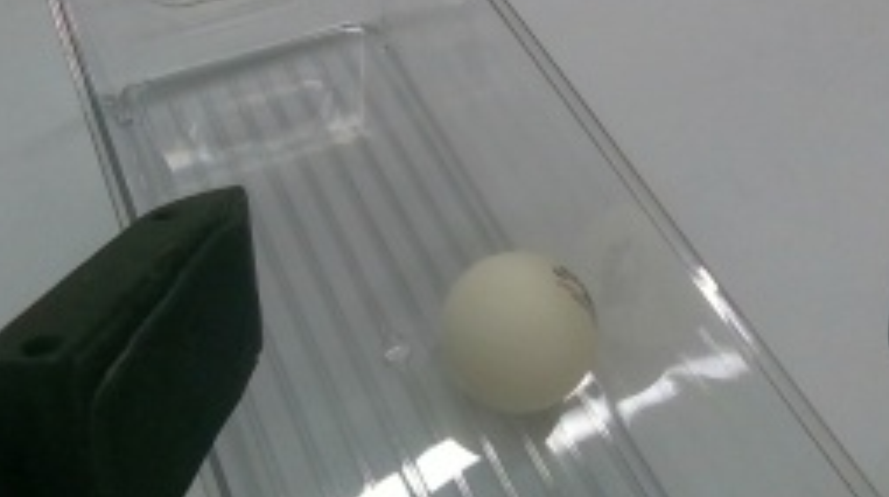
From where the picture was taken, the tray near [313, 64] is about 268 millimeters away.
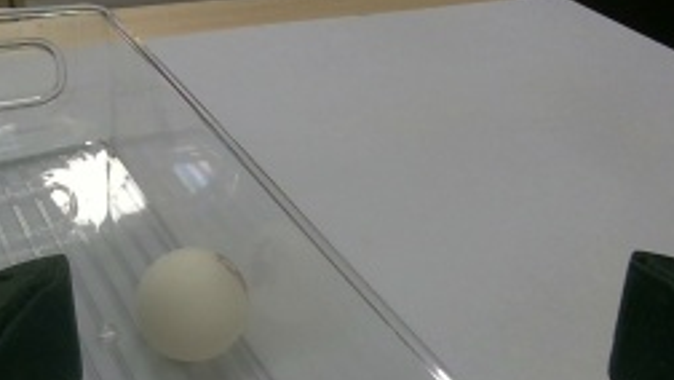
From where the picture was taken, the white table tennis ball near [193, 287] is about 198 millimeters away.
